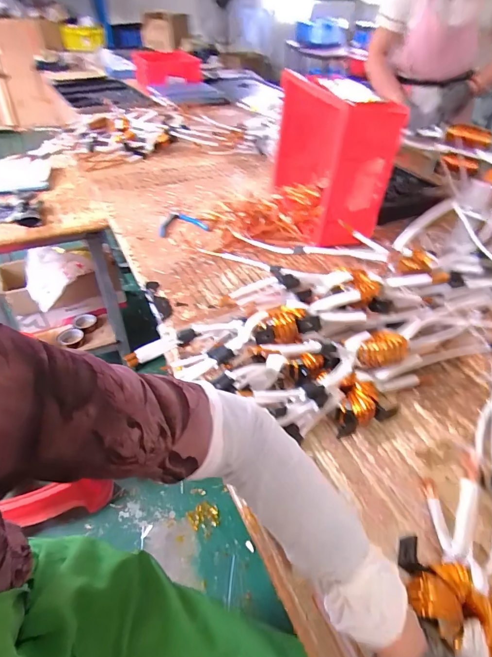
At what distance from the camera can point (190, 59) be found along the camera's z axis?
83.61 inches

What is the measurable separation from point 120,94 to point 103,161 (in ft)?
3.276

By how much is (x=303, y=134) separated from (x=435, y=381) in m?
0.823

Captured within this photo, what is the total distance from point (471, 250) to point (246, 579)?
998mm

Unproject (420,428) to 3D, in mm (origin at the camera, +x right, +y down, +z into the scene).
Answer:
(257, 149, 554)

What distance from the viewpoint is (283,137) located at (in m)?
1.177

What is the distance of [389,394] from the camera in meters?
0.588

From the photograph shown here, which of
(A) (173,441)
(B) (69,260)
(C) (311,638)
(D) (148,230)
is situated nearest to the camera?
(A) (173,441)

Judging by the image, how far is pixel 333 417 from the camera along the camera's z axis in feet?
1.751

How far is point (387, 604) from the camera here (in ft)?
0.923

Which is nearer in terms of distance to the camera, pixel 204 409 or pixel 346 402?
pixel 204 409

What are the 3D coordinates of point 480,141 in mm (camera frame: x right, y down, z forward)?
(725, -572, 1240)

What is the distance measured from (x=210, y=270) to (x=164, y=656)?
26.38 inches

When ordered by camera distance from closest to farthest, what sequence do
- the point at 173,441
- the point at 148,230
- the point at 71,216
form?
the point at 173,441 → the point at 148,230 → the point at 71,216

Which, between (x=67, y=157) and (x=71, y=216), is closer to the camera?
(x=71, y=216)

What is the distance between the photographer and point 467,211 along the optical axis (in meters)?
0.910

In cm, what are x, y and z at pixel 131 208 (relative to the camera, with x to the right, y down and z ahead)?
(-32.0, -32.8, 108.9)

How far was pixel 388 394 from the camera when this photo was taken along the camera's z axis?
0.587m

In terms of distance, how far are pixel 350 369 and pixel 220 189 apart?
0.839 metres

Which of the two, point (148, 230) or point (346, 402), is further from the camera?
point (148, 230)

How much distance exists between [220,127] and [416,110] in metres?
0.706

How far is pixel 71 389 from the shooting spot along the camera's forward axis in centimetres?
21.6

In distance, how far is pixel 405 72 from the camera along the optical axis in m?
1.488
